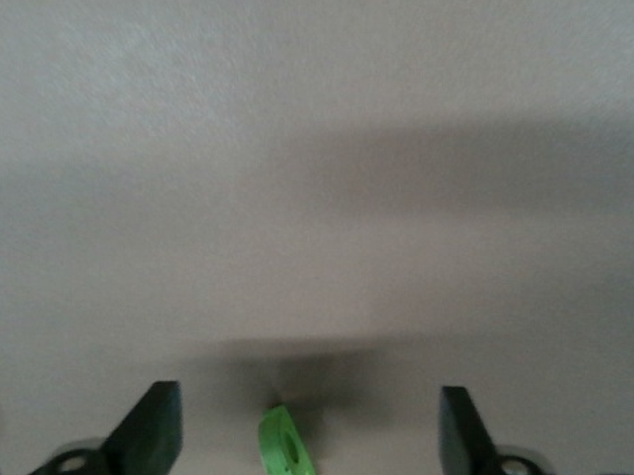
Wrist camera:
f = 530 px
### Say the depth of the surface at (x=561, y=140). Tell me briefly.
It's 6.7 in away.

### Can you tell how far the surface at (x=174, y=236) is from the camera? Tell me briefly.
Depth: 7.3 in.

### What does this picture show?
It shows a plain greyish surface with a bright green piece with a hole in it at the bottom, between two dark gripper fingers.

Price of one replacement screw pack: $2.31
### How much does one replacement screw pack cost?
One replacement screw pack costs $2.31.

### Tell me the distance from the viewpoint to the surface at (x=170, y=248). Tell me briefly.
I'd say 7.4 in.

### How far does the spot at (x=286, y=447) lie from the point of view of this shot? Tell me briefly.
Its depth is about 7.4 in.

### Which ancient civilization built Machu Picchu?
The Inca built Machu Picchu.

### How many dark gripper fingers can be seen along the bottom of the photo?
There are two dark gripper fingers.

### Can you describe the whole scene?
Most of the view is a plain, pale grey-beige surface with soft shadows across it. At the bottom edge, two dark gripper fingers stand on either side of a bright green piece that is partly cut off by the frame.

